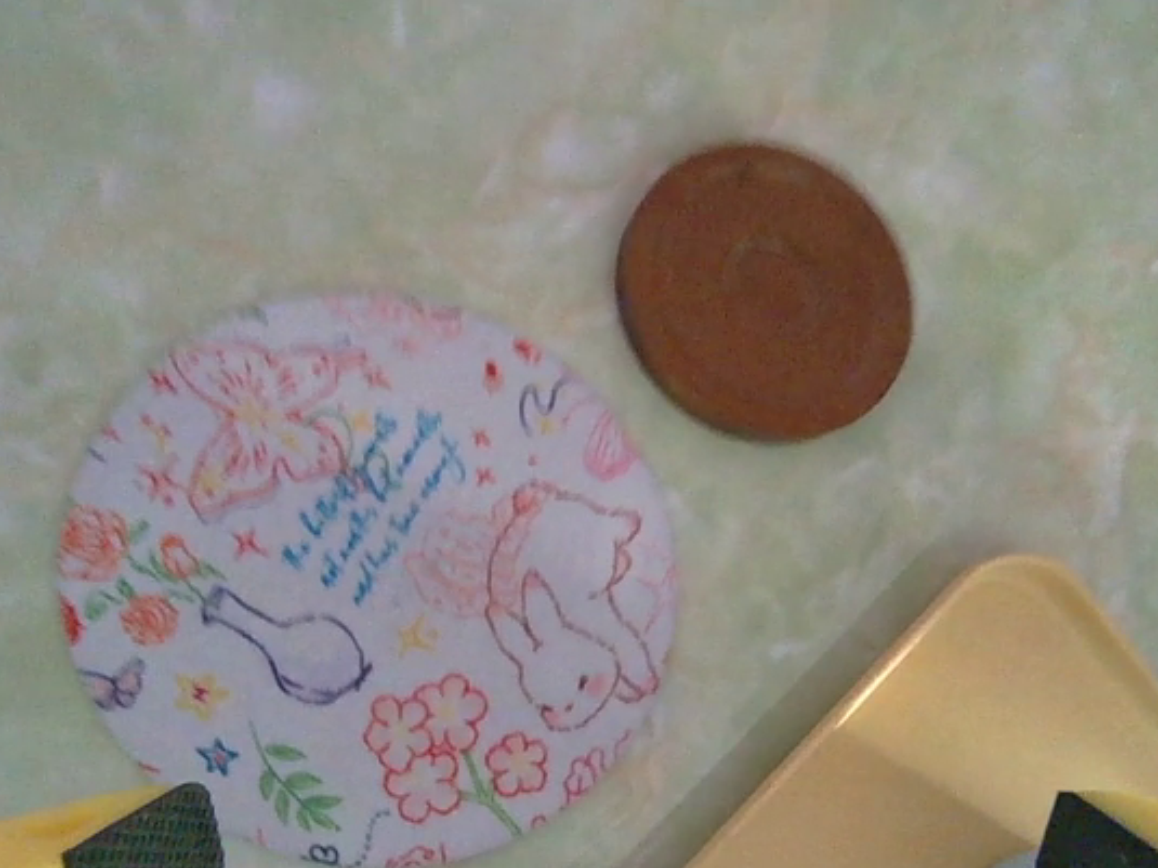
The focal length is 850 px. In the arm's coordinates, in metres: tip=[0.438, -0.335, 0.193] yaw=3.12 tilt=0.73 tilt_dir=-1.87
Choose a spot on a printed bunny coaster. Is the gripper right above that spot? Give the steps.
Printed bunny coaster: pixel (366, 550)
Spot straight below the gripper: (490, 712)
Offset right in the image: about -0.039 m
Offset up in the image: about 0.048 m
Image right, in the arm's axes = (cos(yaw), sin(yaw)) = (cos(3.12), sin(3.12)) = (-1.000, 0.022)
Image up, in the arm's axes = (-sin(yaw), cos(yaw)) = (-0.022, -1.000)
Move = offset right * image right + offset up * image up = -0.039 * (-1.000, 0.022) + 0.048 * (-0.022, -1.000) = (0.038, -0.049) m
New position = tip + move = (0.438, -0.335) + (0.038, -0.049) = (0.476, -0.384) m
Distance to move = sqrt(0.038^2 + (-0.049)^2) = 0.062 m
Lined up (within 0.02 m)? 0.062 >= 0.02, so no
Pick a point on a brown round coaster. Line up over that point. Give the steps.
Brown round coaster: pixel (760, 280)
Spot straight below the gripper: (490, 712)
Offset right in the image: about 0.089 m
Offset up in the image: about 0.149 m
Image right, in the arm's axes = (cos(yaw), sin(yaw)) = (cos(3.12), sin(3.12)) = (-1.000, 0.022)
Image up, in the arm's axes = (-sin(yaw), cos(yaw)) = (-0.022, -1.000)
Move = offset right * image right + offset up * image up = 0.089 * (-1.000, 0.022) + 0.149 * (-0.022, -1.000) = (-0.092, -0.147) m
New position = tip + move = (0.438, -0.335) + (-0.092, -0.147) = (0.346, -0.482) m
Distance to move = sqrt((-0.092)^2 + (-0.147)^2) = 0.173 m
Lined up to begin with (within 0.02 m)? 0.173 >= 0.02, so no
